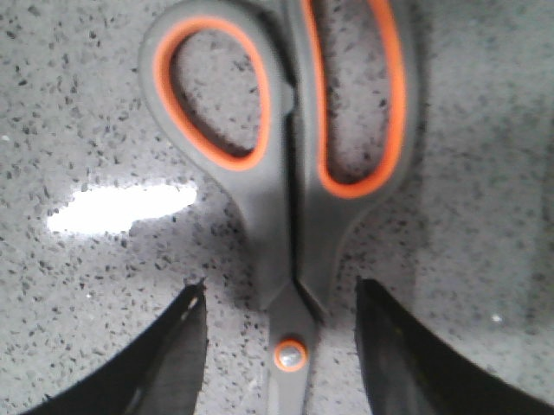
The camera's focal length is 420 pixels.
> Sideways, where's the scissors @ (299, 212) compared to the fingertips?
Maybe 0.5 centimeters right.
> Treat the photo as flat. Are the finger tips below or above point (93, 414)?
The finger tips appear above point (93, 414) in the photo.
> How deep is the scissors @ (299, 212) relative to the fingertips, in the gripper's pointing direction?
Something like 1.8 centimeters.
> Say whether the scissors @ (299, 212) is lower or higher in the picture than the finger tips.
In the picture, the scissors @ (299, 212) appears higher than the finger tips.
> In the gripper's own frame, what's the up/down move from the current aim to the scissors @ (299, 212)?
Jog 2.3 centimeters up.
